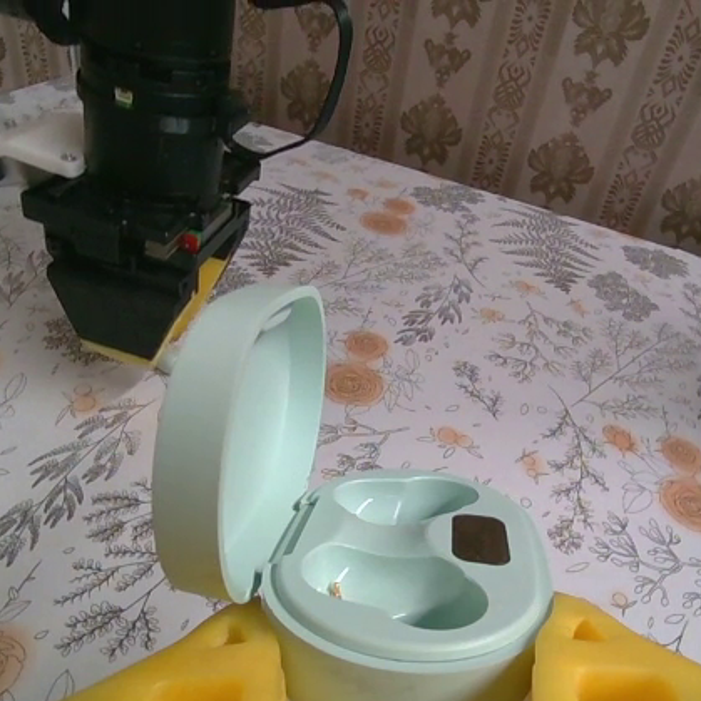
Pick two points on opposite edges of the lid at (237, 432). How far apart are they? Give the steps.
Real span ~ 3.9 cm
Endpoints: (212, 596), (260, 285)
Span in pixels = sqrt((260 - 212)**2 + (596 - 285)**2) = 315 px
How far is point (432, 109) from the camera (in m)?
0.67
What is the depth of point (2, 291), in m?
0.39
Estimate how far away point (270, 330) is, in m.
0.10
